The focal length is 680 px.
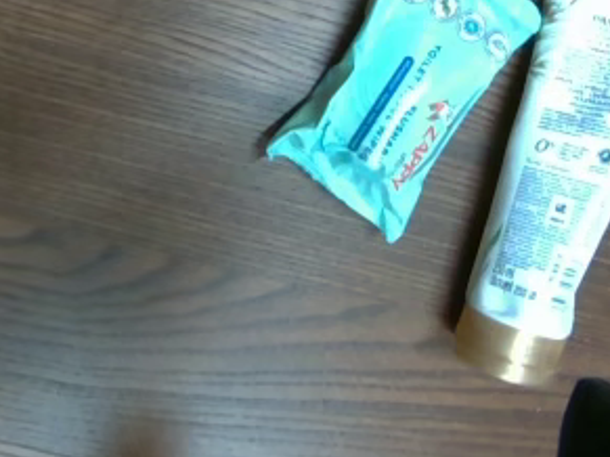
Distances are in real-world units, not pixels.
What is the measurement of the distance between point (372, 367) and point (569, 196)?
0.131 meters

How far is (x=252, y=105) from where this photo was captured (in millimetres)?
336

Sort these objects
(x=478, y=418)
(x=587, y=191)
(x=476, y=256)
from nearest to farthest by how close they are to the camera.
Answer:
(x=587, y=191) < (x=476, y=256) < (x=478, y=418)

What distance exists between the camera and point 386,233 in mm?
344

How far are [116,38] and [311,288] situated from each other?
6.34 inches

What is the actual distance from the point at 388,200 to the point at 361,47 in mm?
72

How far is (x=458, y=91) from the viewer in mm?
318

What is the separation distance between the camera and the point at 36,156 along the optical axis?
1.063 feet

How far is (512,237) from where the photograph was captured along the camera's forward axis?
0.339 metres

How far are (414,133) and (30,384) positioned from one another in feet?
0.768

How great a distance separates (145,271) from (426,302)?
148 mm

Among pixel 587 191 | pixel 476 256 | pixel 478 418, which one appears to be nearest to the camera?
pixel 587 191

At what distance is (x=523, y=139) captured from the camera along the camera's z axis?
0.340 meters

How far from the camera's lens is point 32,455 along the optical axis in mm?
359

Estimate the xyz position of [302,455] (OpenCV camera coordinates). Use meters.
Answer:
(-0.003, 0.123, 0.384)

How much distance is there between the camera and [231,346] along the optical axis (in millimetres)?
363

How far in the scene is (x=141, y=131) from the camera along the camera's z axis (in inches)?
12.98

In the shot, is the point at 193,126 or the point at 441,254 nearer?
the point at 193,126

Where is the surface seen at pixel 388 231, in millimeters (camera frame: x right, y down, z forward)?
(39, 1, 344)

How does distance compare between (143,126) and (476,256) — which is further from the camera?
(476,256)

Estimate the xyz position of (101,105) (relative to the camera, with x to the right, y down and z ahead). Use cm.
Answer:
(-10.1, -6.1, 32.4)

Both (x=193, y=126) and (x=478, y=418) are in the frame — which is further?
(x=478, y=418)
